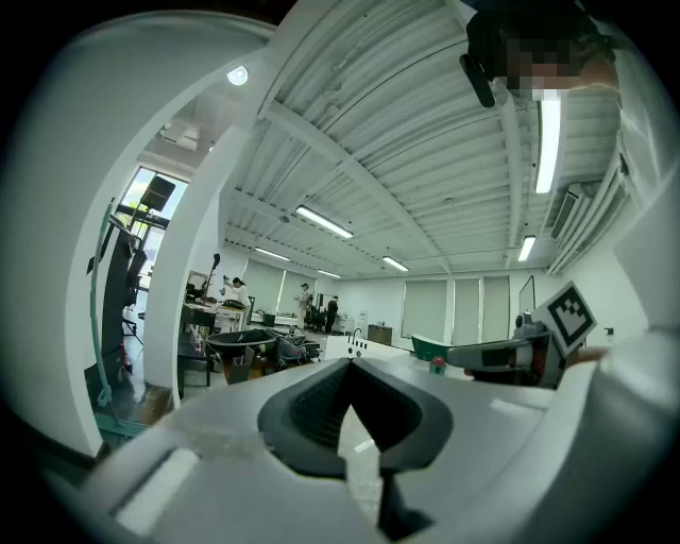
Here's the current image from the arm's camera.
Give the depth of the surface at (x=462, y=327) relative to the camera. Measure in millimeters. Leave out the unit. 3756
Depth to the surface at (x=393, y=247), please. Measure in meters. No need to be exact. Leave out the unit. 3.81
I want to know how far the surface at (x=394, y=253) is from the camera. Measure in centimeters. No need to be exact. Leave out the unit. 415
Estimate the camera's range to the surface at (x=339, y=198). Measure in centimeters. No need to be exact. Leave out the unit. 247
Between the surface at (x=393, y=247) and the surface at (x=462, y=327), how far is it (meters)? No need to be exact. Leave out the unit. 2.98
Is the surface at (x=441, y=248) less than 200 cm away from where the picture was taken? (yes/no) no
